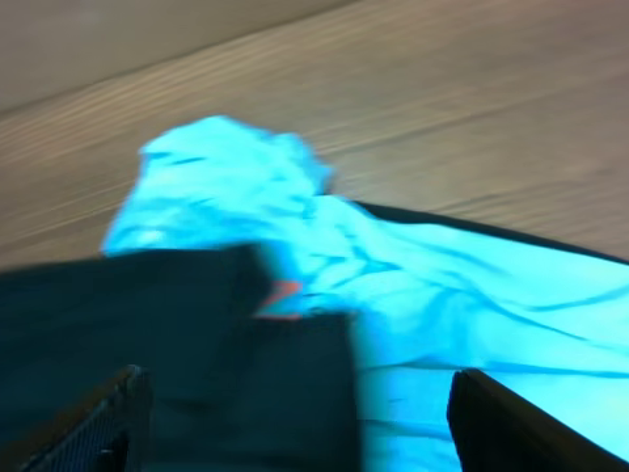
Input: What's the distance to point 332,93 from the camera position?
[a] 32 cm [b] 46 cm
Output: [b] 46 cm
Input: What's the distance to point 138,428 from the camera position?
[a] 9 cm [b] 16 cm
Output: [a] 9 cm
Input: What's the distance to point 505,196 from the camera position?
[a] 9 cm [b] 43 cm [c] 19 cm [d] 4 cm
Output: [b] 43 cm
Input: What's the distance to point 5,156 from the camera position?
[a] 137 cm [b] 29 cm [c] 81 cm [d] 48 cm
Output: [d] 48 cm
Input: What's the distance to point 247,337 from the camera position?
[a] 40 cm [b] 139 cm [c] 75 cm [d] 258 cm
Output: [a] 40 cm
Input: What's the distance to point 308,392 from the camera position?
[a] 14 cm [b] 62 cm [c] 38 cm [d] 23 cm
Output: [c] 38 cm
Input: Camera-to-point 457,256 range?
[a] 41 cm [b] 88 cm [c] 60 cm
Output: [a] 41 cm
